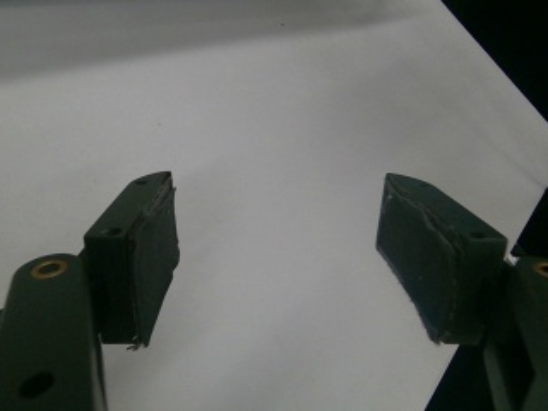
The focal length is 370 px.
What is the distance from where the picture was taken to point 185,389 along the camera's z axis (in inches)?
5.29

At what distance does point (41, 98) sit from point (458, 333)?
0.571ft

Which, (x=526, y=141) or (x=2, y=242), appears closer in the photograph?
(x=2, y=242)

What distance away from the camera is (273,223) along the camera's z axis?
0.627ft

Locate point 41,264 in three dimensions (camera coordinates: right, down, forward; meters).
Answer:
(-0.046, 0.012, 0.071)

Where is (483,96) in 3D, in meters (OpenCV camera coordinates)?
(0.244, -0.127, 0.444)

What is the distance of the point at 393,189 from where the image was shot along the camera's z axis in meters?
0.103

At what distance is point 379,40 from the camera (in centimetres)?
36.2

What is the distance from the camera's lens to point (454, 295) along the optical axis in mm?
79

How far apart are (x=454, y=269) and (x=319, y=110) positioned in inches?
7.71

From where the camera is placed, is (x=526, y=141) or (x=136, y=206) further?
(x=526, y=141)

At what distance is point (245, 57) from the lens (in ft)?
0.790

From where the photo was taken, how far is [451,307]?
0.262ft

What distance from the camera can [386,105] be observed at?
12.21 inches

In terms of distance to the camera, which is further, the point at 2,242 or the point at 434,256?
the point at 2,242

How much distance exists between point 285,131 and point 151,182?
0.143 metres

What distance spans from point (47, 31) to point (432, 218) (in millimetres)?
188

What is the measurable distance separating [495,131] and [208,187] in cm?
36.4

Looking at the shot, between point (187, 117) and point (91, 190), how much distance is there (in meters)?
0.067

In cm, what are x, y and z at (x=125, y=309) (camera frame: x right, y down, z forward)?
(-3.1, 2.2, 7.5)

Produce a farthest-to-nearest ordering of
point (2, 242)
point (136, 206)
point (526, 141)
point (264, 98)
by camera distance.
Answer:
point (526, 141) > point (264, 98) > point (2, 242) > point (136, 206)

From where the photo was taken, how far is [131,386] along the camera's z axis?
0.125 m

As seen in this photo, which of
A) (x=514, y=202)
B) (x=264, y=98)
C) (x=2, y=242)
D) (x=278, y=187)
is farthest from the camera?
(x=514, y=202)
